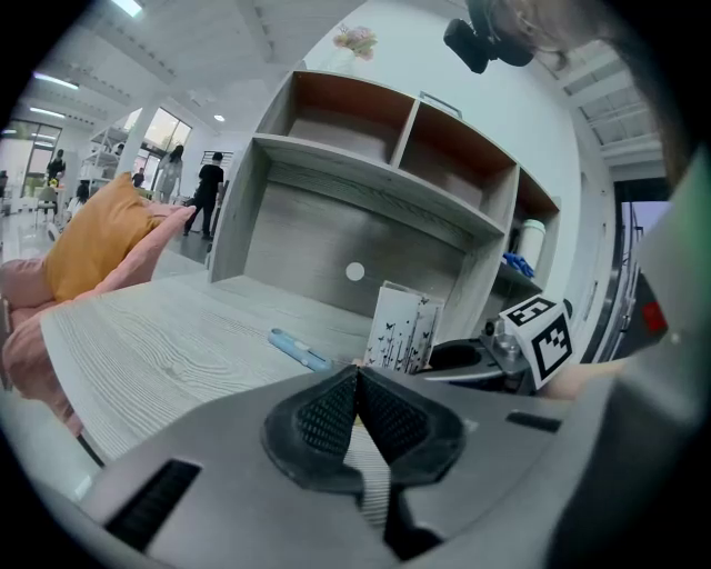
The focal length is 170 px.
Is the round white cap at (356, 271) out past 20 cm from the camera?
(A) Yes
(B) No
A
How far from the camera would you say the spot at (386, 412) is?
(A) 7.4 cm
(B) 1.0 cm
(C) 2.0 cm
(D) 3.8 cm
A
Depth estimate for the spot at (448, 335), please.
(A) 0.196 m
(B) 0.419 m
B
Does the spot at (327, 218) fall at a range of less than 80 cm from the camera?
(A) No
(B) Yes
B
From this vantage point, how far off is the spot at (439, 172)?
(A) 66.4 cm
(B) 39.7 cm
B
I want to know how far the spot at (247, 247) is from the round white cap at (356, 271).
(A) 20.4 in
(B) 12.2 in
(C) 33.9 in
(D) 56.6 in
B
